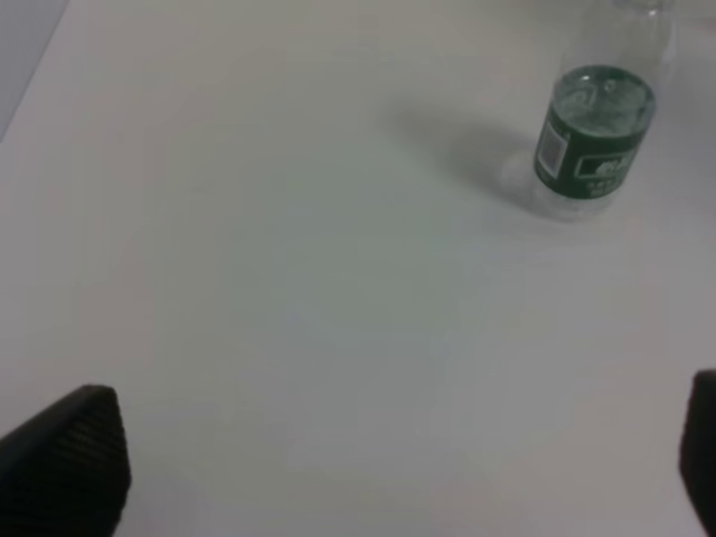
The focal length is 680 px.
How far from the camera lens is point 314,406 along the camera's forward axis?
34.3cm

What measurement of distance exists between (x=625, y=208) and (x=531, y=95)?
0.12 meters

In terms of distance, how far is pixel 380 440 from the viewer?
13.02 inches

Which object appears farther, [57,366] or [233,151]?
[233,151]

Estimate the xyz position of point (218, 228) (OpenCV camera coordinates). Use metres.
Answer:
(-0.086, -0.021, 0.422)

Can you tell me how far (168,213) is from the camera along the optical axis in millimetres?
431

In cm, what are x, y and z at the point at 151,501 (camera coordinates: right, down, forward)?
(-9.4, 10.9, 31.3)

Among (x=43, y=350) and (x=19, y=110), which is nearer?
(x=43, y=350)

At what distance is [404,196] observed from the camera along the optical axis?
0.44 m

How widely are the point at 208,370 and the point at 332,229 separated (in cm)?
11.7

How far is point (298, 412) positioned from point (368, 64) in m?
0.29

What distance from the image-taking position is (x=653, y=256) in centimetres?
40.2

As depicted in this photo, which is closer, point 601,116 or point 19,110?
point 601,116

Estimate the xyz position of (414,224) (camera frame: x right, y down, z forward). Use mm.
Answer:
(35, -24, 421)

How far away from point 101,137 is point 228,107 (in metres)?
0.09

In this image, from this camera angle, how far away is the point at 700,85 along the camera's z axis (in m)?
0.51

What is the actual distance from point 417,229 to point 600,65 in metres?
0.14

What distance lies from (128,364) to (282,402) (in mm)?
86

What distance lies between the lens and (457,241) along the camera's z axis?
412 millimetres

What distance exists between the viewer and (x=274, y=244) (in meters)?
0.41

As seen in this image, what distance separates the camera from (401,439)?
331 millimetres
